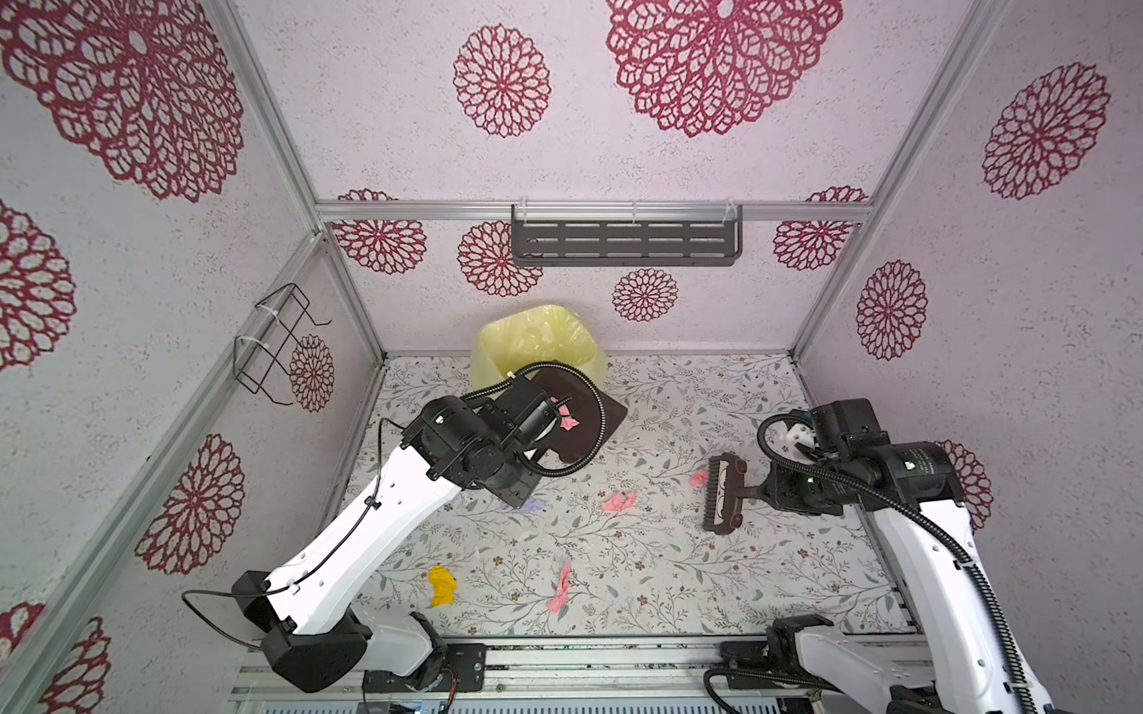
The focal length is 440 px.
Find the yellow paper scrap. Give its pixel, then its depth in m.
(444, 585), 0.834 m
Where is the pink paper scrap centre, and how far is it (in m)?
(622, 501), 0.946 m
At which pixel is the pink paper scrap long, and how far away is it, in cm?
(556, 605), 81.4 cm
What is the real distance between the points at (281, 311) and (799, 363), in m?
1.283
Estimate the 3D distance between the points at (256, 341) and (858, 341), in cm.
123.4
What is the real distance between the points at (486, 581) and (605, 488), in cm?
31.2
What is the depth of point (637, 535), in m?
0.909
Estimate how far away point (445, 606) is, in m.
0.824
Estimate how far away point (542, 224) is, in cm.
95.7
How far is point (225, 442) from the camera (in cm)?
72.6
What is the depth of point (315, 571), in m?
0.392
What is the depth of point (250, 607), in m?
0.388
